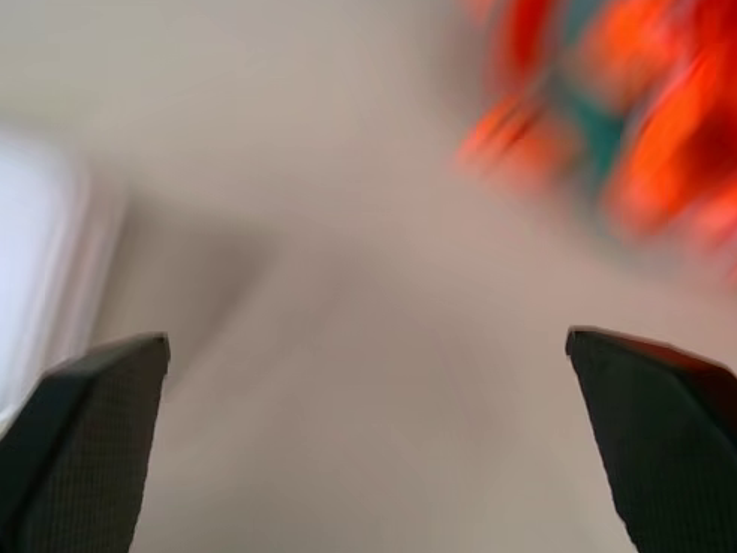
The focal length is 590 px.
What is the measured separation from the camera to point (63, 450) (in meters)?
0.059

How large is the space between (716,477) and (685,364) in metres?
0.015

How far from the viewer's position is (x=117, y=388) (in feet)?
0.244

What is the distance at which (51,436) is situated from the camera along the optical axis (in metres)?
0.060

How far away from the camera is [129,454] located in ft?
0.258

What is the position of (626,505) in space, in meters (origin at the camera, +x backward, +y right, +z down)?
(-0.086, 0.037, 0.033)

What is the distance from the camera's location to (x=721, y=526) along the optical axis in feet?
0.218

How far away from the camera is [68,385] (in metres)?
0.068

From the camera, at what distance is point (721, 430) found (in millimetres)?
66

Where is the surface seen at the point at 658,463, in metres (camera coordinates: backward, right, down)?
(-0.078, 0.038, 0.024)

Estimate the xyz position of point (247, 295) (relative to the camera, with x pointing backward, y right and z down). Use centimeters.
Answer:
(-19.0, -3.9, 0.6)

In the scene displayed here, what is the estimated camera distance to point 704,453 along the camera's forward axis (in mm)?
68

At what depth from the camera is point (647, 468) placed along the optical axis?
3.18 inches
